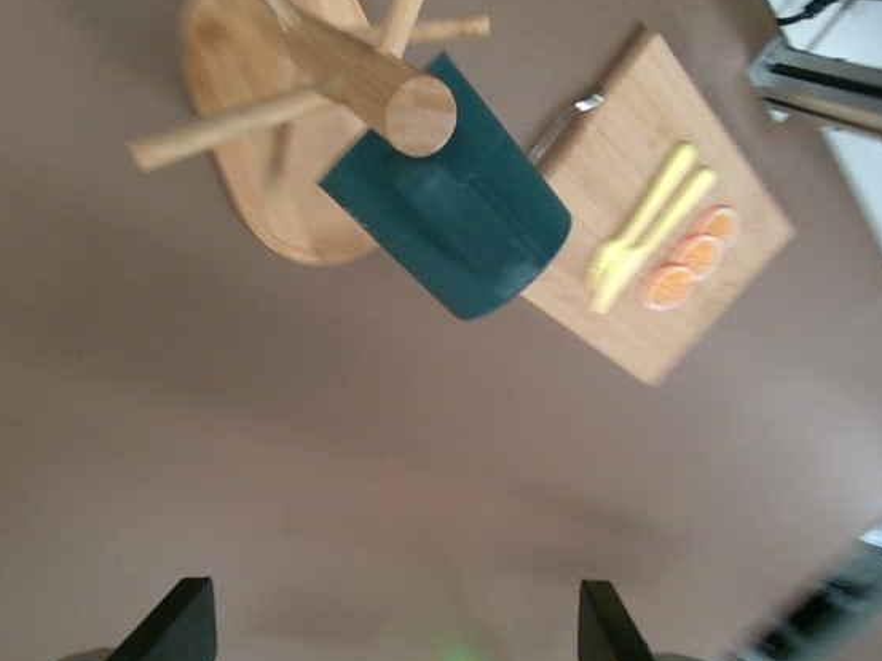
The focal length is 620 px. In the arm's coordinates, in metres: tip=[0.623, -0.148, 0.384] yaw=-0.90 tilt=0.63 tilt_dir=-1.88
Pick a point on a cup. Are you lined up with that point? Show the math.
Cup: at (456, 201)
Where the gripper would land if lowered vertically: (223, 197)
Error right in the picture ≈ 0.069 m
Error up in the picture ≈ 0.068 m
Picture right, in the arm's axes = (cos(yaw), sin(yaw)) = (cos(-0.90), sin(-0.90)) = (0.622, -0.783)
Picture up, in the arm's axes = (-sin(yaw), cos(yaw)) = (0.783, 0.622)
Move = error right × picture right + error up × picture up = 0.069 × (0.622, -0.783) + 0.068 × (0.783, 0.622) = (0.096, -0.012) m
Goal = tip + move = (0.623, -0.148) + (0.096, -0.012) = (0.719, -0.160) m
Length of the move = √(0.096² + (-0.012)²) = 0.097 m
Lined up (within 0.02 m)? 0.097 ≥ 0.02, so no
